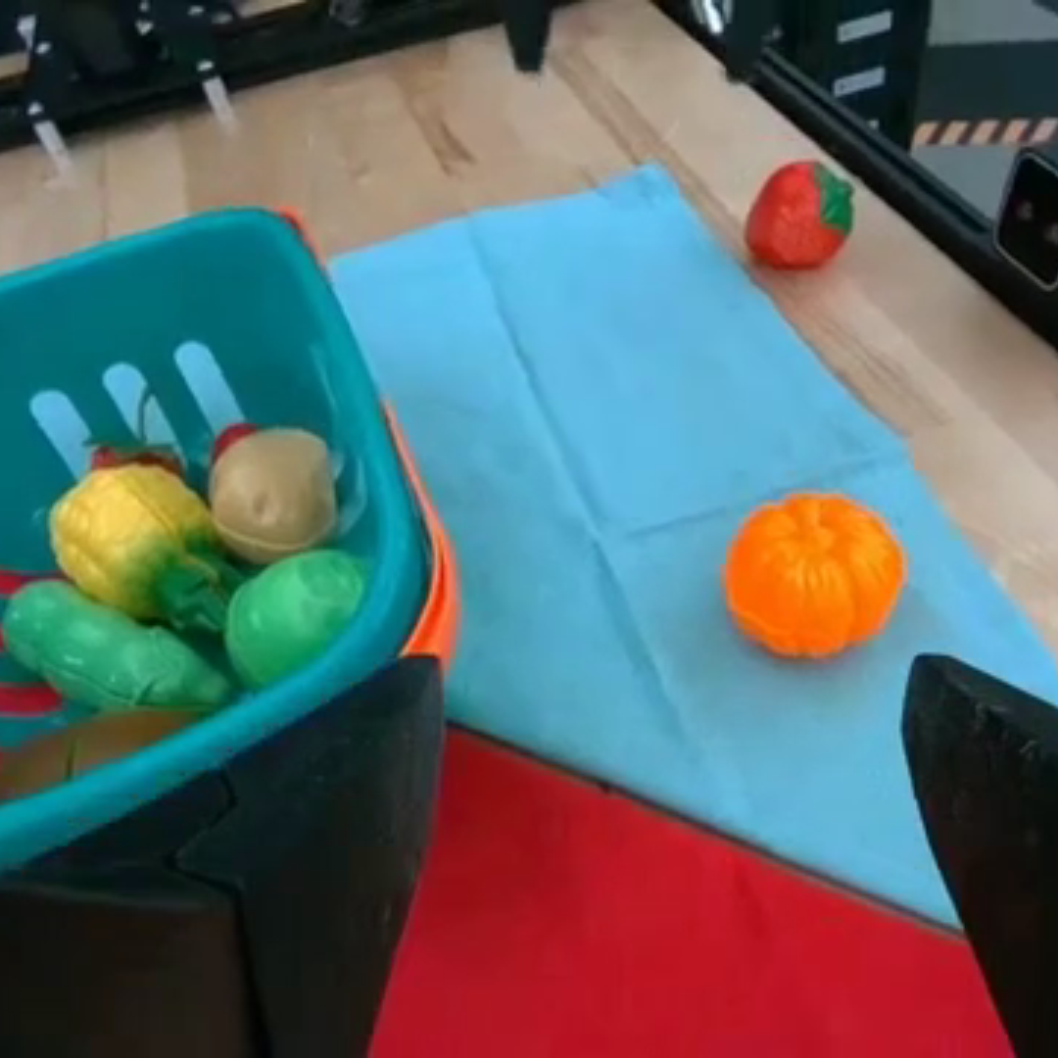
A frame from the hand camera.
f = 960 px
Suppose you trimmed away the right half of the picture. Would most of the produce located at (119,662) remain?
yes
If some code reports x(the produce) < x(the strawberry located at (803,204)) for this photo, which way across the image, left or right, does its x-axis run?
right
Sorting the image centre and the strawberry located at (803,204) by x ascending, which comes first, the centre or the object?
the centre
